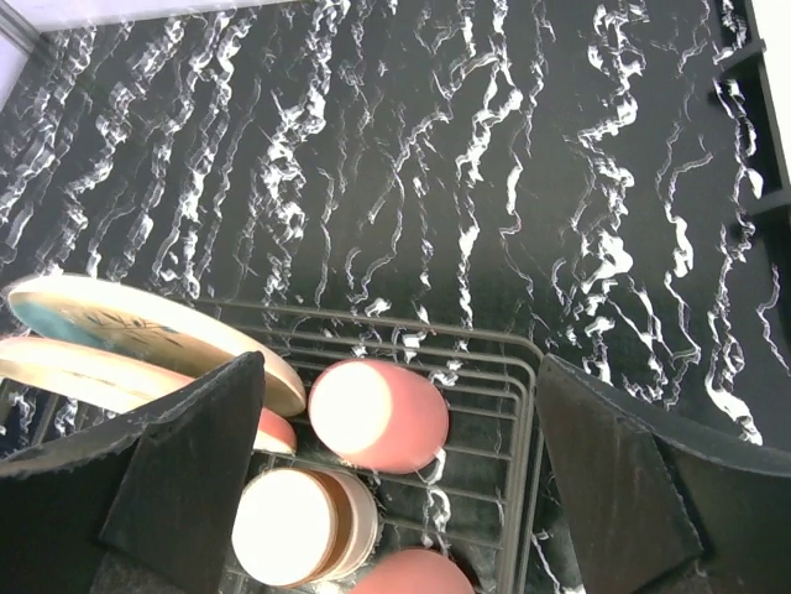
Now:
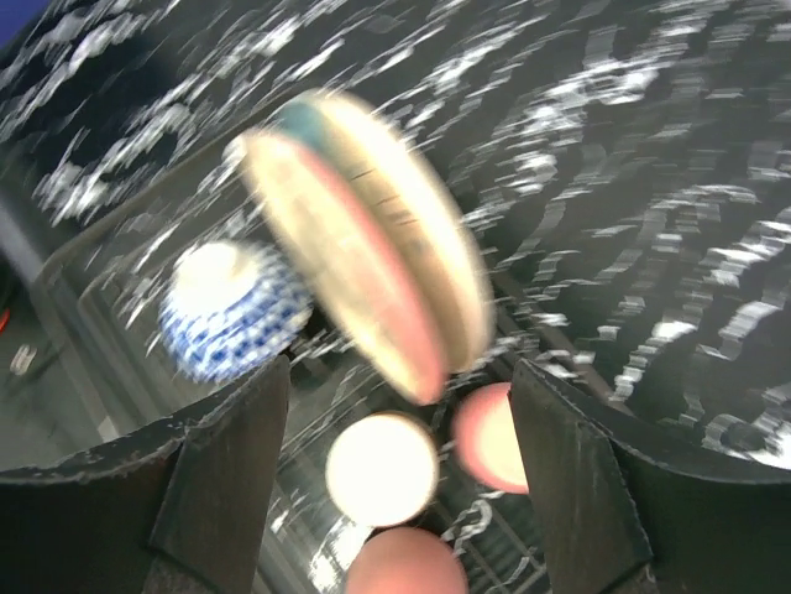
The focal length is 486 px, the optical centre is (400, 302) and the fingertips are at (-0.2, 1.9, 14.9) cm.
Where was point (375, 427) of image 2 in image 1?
[271, 485]
